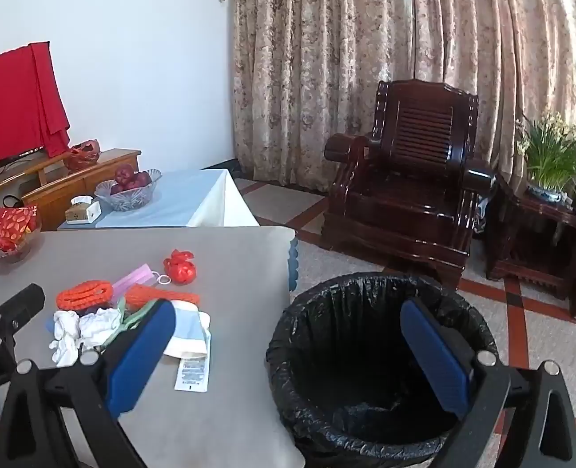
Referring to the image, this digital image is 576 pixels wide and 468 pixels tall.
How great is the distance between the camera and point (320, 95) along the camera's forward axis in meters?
1.939

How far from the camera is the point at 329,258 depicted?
145.1cm

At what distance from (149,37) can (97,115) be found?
778 millimetres

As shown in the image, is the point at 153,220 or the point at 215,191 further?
the point at 215,191

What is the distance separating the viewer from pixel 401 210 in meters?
1.205

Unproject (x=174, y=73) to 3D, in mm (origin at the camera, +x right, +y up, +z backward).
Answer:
(-985, 1385, -1910)

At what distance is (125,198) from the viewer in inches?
30.99

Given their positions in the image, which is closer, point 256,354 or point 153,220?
point 256,354

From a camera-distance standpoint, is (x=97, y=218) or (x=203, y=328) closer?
(x=203, y=328)

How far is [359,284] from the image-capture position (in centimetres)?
46.7

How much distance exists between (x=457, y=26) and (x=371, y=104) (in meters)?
0.925

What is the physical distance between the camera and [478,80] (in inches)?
49.85

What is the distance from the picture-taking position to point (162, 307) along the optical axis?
10.1cm

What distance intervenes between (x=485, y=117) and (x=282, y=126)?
5.416 feet

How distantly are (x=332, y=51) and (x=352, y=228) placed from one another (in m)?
1.453

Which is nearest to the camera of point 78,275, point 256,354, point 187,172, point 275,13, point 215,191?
point 256,354

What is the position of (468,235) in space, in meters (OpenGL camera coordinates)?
(0.825, -0.015, -1.048)

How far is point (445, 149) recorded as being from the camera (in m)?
1.456

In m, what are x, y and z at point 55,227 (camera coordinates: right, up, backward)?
(-1.300, 0.024, -1.107)

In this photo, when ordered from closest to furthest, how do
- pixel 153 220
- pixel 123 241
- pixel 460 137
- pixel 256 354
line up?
pixel 256 354 < pixel 123 241 < pixel 153 220 < pixel 460 137

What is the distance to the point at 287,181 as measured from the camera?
2476mm

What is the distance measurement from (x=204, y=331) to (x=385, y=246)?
3.664ft

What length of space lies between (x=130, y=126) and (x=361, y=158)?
1.730 m
